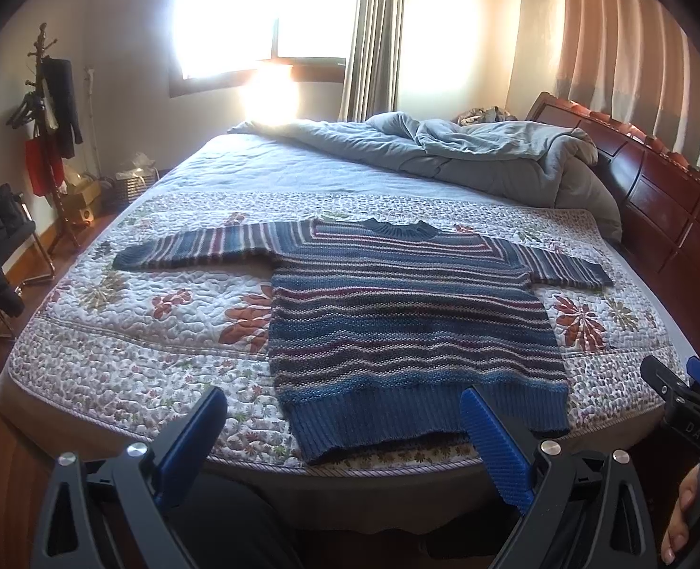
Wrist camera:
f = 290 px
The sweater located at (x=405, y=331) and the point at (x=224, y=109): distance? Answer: 2267 millimeters.
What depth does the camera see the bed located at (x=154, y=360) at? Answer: 354 millimeters.
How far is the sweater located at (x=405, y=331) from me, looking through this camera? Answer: 438 millimeters.
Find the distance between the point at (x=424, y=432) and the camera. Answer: 308 millimeters.
